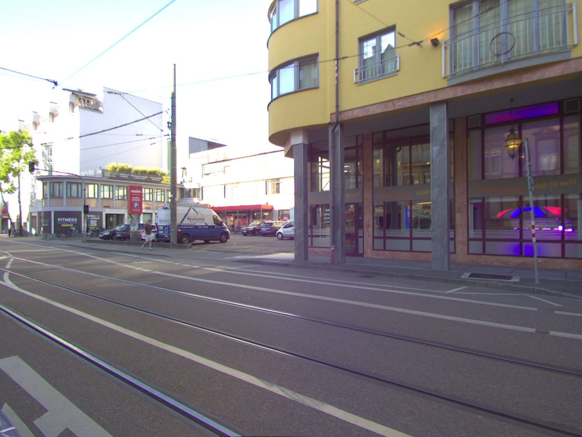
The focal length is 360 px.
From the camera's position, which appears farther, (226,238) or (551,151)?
(226,238)

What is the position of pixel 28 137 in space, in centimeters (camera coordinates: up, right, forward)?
(1106, -3697, 4851)

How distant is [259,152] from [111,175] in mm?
17815

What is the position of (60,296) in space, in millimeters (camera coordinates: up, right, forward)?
(-1853, -5630, 8504)

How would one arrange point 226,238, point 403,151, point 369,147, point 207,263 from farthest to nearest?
point 226,238, point 207,263, point 403,151, point 369,147

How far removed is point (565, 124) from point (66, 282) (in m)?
16.0

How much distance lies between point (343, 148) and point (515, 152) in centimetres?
518

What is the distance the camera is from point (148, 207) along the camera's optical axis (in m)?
45.0

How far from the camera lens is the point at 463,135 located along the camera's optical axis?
13.4 metres

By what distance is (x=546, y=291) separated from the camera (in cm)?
909

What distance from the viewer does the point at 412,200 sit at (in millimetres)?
14318

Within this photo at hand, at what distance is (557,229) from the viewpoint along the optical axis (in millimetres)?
11742

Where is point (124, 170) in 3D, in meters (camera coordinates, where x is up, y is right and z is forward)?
(5.60, -20.30, 42.80)

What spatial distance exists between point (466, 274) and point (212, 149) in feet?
157

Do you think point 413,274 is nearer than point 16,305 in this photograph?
No

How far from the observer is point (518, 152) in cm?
1127

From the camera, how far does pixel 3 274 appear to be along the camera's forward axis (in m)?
12.9

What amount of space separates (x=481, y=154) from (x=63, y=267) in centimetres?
1786

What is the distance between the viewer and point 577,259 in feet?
37.6

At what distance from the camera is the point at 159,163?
2082 inches

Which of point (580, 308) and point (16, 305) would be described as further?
point (580, 308)

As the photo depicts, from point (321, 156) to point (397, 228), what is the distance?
507 cm

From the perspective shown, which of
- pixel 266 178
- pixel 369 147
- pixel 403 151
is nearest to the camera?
pixel 369 147
